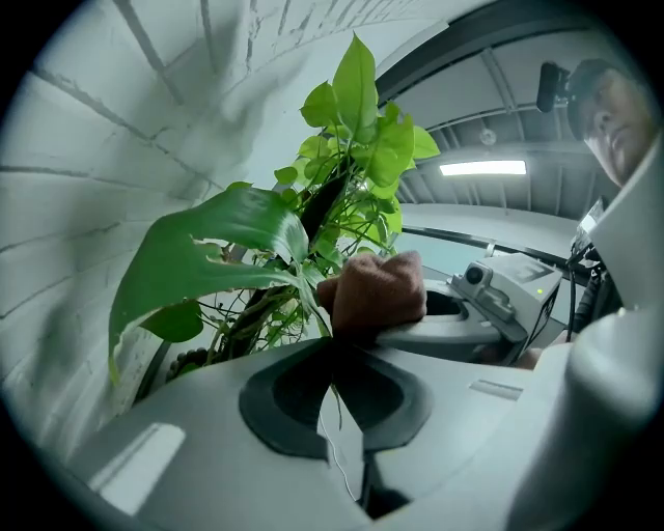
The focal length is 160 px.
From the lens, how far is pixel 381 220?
16.88 inches

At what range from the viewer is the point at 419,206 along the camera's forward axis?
124.82 inches

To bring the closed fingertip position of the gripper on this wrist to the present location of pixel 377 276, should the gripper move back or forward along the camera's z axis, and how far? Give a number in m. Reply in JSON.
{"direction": "back", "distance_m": 0.039}

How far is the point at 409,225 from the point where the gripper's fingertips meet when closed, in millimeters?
3585

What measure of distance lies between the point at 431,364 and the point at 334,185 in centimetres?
46.6

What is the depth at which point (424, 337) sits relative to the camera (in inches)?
3.20

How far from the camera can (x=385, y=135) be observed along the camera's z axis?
8.40 inches

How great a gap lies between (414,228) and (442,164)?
1408 mm

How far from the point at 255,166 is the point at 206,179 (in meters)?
0.345

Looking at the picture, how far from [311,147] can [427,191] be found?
125.27 inches

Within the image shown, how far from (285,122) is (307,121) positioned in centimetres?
20.1

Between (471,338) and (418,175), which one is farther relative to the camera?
(418,175)

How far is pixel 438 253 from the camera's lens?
7.944 ft

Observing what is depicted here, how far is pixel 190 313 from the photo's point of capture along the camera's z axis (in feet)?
1.025

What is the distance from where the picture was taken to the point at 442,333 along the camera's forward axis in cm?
8.2

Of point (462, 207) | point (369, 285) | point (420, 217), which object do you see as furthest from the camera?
point (420, 217)

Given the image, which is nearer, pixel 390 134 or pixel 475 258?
pixel 390 134

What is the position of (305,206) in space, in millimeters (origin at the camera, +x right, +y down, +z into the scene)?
(-81, -170, 456)

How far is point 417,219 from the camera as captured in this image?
3067 millimetres

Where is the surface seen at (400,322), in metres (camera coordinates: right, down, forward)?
(0.042, 0.036, 0.088)

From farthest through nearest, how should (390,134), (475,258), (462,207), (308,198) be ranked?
(462,207) > (475,258) > (308,198) > (390,134)

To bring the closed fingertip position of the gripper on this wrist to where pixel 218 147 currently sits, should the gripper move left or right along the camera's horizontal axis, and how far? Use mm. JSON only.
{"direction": "left", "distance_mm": 267}

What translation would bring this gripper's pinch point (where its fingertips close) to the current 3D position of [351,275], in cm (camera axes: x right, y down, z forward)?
(0.1, -4.7, -3.5)

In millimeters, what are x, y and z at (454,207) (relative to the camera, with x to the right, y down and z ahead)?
(2358, -1057, 2476)

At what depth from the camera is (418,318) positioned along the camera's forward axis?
0.093m

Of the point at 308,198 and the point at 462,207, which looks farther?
the point at 462,207

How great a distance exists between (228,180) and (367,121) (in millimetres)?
488
